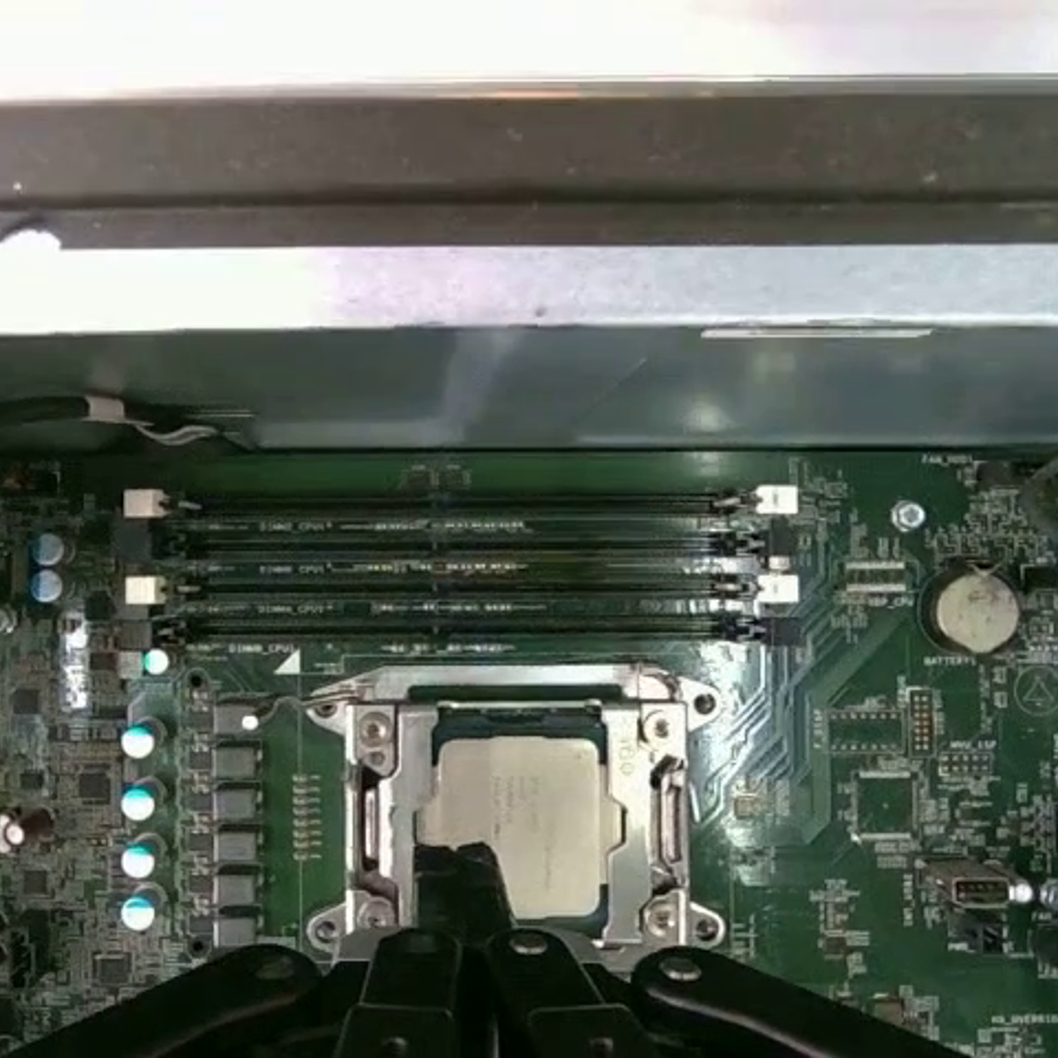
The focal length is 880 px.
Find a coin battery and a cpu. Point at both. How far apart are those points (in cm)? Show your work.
Coin battery: at (966, 609), depth ≈ 21.1 cm
Cpu: at (530, 799), depth ≈ 20.7 cm
Offset across the image ≈ 11.6 cm
Depth offset = 21.1 − 20.7 = 0.4 cm
Straight-line distance = √(offset across the image² + depth offset²) = √(11.6² + 0.4²) = 11.6 cm
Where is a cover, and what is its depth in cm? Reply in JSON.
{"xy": [369, 774], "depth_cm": 21.3}
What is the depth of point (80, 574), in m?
0.218
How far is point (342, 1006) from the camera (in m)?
0.103
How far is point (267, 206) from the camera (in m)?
0.070
